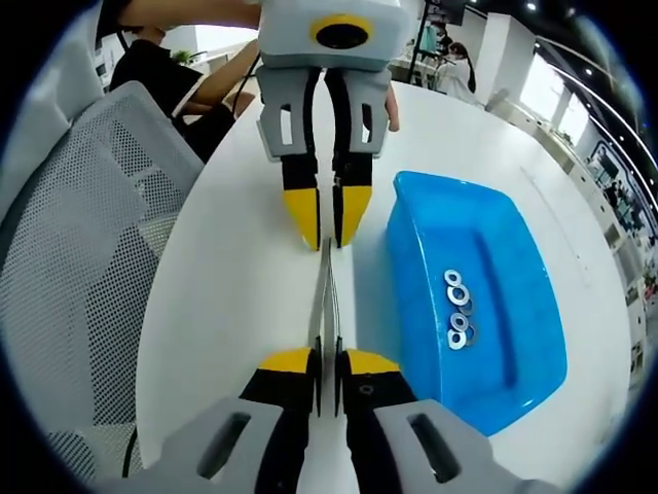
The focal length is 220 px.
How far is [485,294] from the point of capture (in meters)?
0.147

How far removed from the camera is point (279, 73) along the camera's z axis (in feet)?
0.306

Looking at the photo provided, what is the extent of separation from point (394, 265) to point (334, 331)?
0.212ft

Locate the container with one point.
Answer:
(514, 360)

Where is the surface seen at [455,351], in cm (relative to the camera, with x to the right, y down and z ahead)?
(8.7, 7.0, 12.3)

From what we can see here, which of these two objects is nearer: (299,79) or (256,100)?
(299,79)

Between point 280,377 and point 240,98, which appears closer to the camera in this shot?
point 280,377

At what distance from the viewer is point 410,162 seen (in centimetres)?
24.2

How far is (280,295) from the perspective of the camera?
5.57 inches

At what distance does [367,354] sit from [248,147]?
0.260 m

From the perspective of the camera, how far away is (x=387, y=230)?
0.572 ft

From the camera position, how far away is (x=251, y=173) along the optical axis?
0.209 metres

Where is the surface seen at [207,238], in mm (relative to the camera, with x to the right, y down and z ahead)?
(-104, -12, 162)

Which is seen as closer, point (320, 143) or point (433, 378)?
point (433, 378)

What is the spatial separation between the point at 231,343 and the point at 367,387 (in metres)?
0.093

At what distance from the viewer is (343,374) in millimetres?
87

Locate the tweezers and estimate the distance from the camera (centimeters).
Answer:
(326, 298), 14.3 centimeters

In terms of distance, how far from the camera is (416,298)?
4.41 inches

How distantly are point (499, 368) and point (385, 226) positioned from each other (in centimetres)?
15.6
